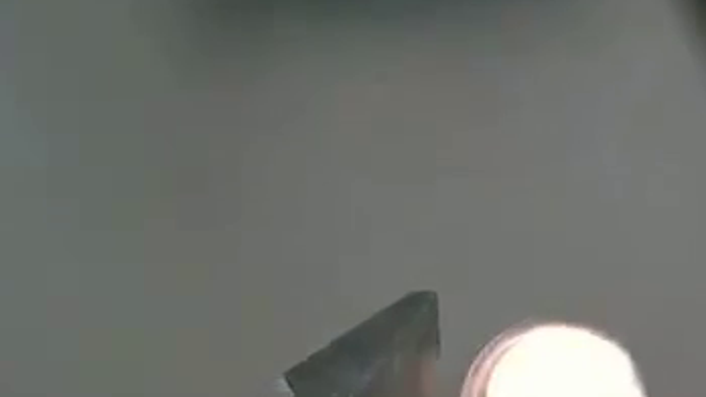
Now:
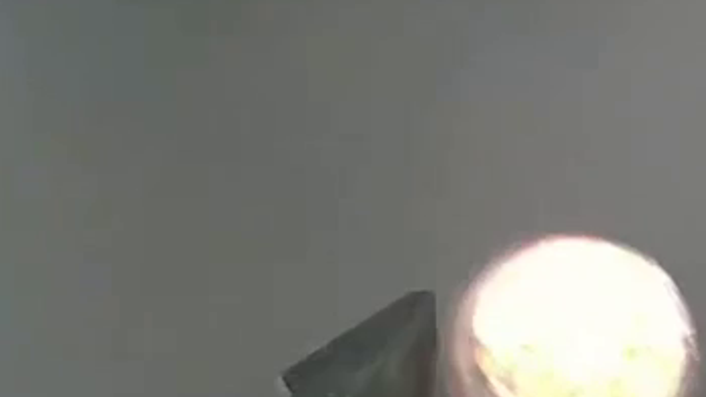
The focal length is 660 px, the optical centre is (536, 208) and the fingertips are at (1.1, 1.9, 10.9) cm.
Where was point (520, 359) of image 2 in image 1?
out of view
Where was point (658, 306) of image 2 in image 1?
[619, 378]
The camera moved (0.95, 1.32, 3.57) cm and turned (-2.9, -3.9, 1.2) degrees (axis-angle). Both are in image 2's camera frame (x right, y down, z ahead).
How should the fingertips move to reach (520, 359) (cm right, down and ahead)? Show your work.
In image 1: out of view, so can't triangulate
Estimated depth ≈ 9.1 cm
Right of the camera = (x − centre x) × depth ÷ focal length = (520 − 536) × 9.1 ÷ 660 = -0.2 cm
Down from the camera = (y − centre y) × depth ÷ focal length = (359 − 208) × 9.1 ÷ 660 = 2.1 cm
Offset = (right, down, depth) − fingertips = (-0.2, 2.1, 9.1) − (1.1, 1.9, 10.9) = (-1.3, 0.2, -1.8) cm
Would the fingertips close on that exact spot? yes
